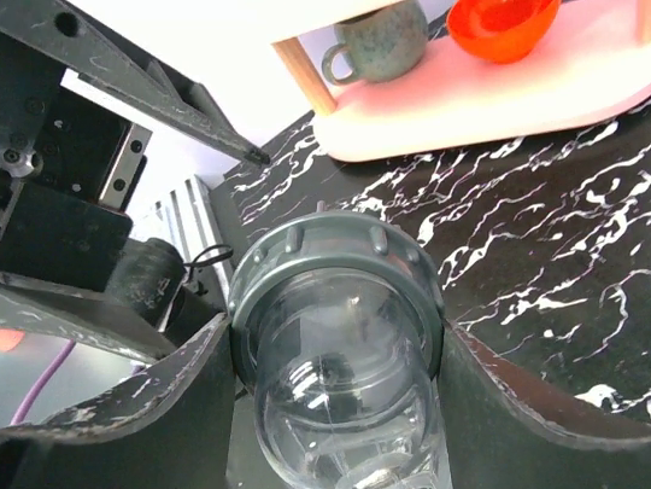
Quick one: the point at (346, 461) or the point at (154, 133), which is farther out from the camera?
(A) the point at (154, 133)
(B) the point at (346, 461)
(A) the point at (154, 133)
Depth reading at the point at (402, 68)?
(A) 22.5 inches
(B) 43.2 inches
(A) 22.5 inches
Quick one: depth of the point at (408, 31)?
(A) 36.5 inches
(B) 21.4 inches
(B) 21.4 inches
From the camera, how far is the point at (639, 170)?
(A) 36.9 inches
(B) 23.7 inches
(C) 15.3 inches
(C) 15.3 inches
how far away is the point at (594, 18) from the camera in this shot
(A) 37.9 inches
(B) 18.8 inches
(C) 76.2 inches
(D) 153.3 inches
(B) 18.8 inches
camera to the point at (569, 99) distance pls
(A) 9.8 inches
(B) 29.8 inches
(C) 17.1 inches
(C) 17.1 inches
